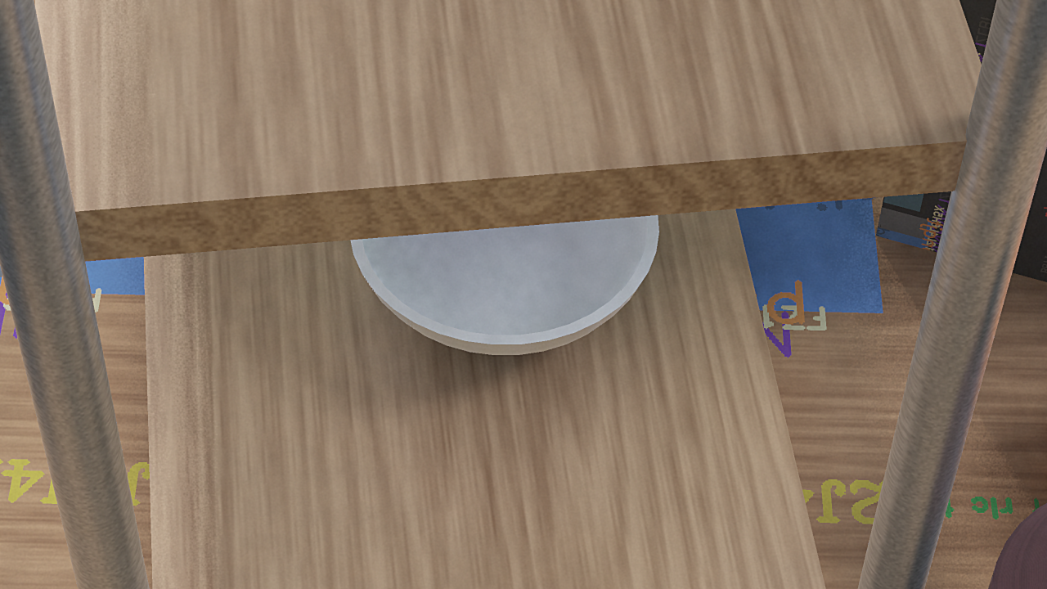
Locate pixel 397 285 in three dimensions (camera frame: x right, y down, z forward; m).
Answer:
(-0.033, -0.002, 0.615)

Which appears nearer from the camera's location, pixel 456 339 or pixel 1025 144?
pixel 1025 144

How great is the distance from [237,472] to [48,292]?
0.684 ft

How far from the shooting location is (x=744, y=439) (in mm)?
598

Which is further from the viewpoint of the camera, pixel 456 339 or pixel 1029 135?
pixel 456 339

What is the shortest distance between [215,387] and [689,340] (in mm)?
124

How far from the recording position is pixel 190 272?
630mm

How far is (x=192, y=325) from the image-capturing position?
2.029ft

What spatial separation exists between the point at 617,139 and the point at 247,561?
21.7 centimetres

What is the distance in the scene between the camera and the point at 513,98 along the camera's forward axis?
399 millimetres

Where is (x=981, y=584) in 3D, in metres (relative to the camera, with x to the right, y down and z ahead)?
(0.114, 0.072, 0.587)

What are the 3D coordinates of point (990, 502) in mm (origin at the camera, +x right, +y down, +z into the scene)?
(119, 53, 602)

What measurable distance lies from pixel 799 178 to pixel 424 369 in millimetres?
229

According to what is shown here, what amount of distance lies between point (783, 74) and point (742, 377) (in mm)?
216

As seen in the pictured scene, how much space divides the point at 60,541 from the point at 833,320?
213 millimetres

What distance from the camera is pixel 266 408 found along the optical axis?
60.2cm

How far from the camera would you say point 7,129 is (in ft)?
1.166

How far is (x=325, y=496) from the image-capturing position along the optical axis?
585mm

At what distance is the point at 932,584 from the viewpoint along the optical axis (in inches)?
23.09

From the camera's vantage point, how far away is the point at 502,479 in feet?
1.932

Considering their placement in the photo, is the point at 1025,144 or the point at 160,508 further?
the point at 160,508
